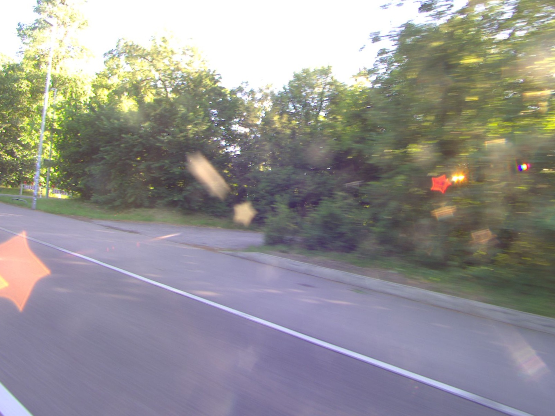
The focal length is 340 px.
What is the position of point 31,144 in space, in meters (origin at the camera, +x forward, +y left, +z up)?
(35.24, 24.89, 6.19)

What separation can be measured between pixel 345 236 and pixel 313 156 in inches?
441

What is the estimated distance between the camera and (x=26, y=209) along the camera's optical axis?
19.5 m

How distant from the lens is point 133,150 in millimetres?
22137

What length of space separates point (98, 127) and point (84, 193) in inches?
240

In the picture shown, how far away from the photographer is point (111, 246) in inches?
398

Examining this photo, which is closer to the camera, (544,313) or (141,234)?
(544,313)

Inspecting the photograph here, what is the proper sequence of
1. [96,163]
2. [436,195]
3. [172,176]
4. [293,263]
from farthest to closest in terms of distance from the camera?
1. [96,163]
2. [172,176]
3. [436,195]
4. [293,263]

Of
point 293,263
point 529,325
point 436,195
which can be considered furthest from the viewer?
point 436,195

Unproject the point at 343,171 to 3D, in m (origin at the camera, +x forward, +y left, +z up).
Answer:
(21.43, -4.15, 2.18)

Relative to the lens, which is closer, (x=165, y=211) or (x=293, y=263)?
(x=293, y=263)

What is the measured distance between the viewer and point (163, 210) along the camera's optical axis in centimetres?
2163

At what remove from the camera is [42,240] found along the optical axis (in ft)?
30.7

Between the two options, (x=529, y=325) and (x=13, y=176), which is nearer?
(x=529, y=325)

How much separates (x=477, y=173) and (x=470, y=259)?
332 cm

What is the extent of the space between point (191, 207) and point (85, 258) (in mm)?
13589

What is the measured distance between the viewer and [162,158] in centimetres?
2285

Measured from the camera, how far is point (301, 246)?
1223 cm

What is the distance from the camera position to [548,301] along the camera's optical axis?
7.64 metres

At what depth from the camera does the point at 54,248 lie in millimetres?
8517

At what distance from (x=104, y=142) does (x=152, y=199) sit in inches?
201

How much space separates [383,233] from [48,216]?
16.0 metres

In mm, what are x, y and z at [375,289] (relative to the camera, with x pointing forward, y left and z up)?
(8786, -2558, -2031)
